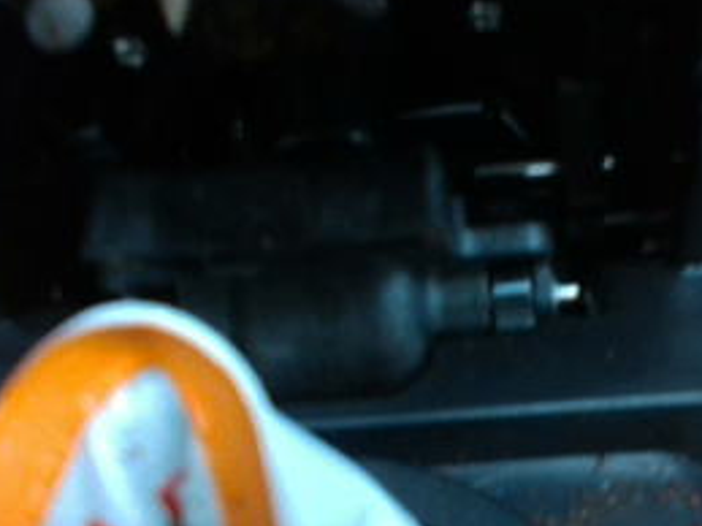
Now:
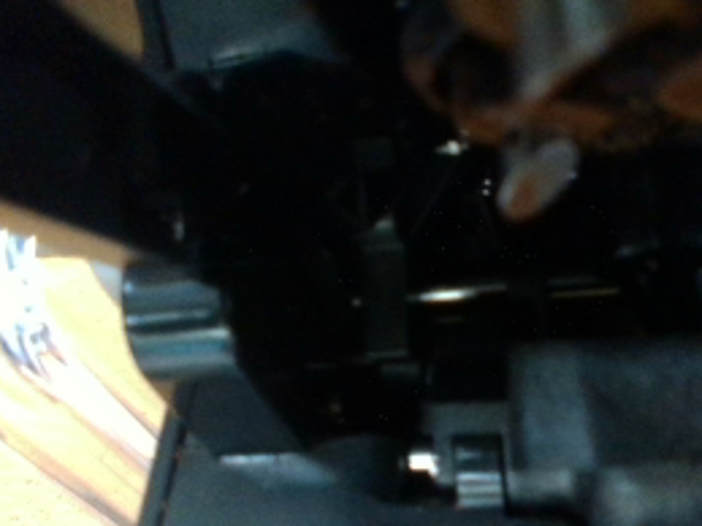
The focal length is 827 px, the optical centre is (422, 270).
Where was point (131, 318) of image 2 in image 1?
out of view
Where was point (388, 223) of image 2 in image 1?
[97, 131]
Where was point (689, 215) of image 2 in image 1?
[327, 113]
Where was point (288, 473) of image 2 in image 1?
[0, 342]
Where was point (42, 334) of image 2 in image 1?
out of view
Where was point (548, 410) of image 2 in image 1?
[120, 214]
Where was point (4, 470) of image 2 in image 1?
out of view
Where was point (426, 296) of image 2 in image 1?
hidden
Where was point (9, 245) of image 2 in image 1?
out of view
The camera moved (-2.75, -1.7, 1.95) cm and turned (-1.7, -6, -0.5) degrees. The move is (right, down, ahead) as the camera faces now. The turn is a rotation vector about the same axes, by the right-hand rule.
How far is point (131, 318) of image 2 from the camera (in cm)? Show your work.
Same point in image 1: out of view, so can't triangulate
Depth by eye ≈ 8.0 cm
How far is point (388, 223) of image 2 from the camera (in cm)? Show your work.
Same point in image 1: (97, 131)
Lens distortion: small
Corrected for the turn = (97, 131) rotated by (1.7, 6, 0.5) degrees = (193, 108)
Parallax in x = 193 - 388 = -195 px
Pixels from centre = 193 - 422 = -229 px
Depth = (focal length × move right - pixels from centre × move ahead) / parallax = (827 × (-2.75) - (-229) × 1.95) / (-195) = (-2274.25 - (-446.55)) / (-195) = -1827.7 / (-195) = 9.4 cm
